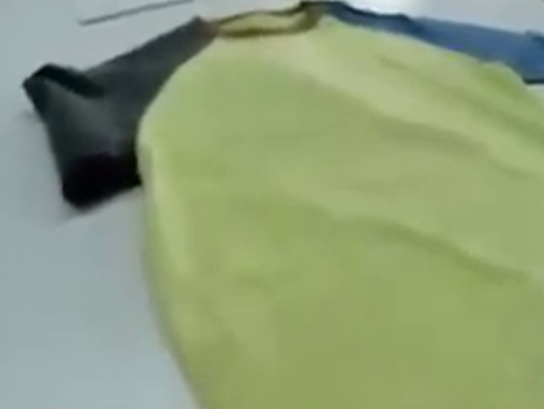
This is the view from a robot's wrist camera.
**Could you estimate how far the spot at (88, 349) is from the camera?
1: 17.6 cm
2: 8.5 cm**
1

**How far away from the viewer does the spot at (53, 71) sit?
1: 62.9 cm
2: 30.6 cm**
2

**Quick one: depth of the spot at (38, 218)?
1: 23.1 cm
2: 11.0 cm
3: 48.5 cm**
1

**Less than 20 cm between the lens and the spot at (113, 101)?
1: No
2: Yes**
1

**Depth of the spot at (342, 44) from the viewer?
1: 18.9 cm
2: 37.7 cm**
2

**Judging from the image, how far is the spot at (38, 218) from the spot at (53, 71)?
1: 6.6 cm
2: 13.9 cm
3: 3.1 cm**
2

